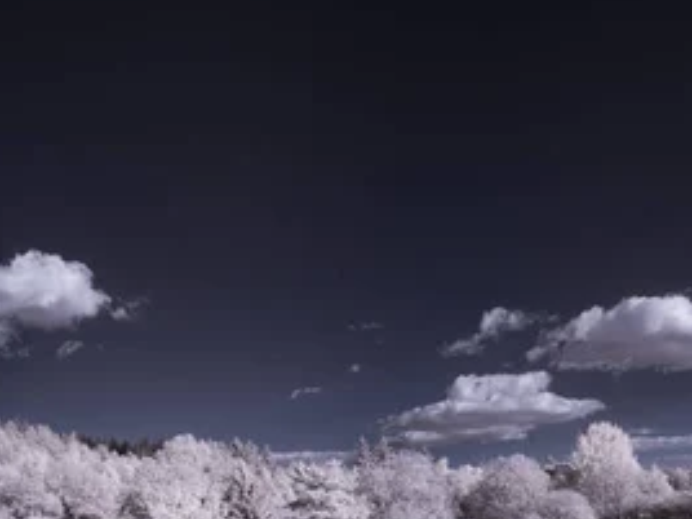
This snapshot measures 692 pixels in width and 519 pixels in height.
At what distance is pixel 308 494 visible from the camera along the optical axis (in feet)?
169

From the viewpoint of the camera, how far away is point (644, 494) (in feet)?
217

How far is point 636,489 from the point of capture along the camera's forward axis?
67068 mm

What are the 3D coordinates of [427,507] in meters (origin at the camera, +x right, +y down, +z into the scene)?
(4.12, 13.45, 51.85)

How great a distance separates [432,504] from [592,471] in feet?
84.1

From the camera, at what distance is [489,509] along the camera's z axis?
214ft

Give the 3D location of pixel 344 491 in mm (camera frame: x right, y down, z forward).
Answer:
(-298, 12721, 51370)

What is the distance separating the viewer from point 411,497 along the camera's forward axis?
171 ft

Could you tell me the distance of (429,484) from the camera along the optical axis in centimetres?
5731

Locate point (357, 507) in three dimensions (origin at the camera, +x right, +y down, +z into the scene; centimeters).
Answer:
(39, 1334, 5067)

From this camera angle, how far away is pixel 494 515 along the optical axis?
64705 millimetres

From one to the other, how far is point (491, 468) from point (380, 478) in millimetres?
17648

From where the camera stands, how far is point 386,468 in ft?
188

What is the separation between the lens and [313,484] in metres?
51.6
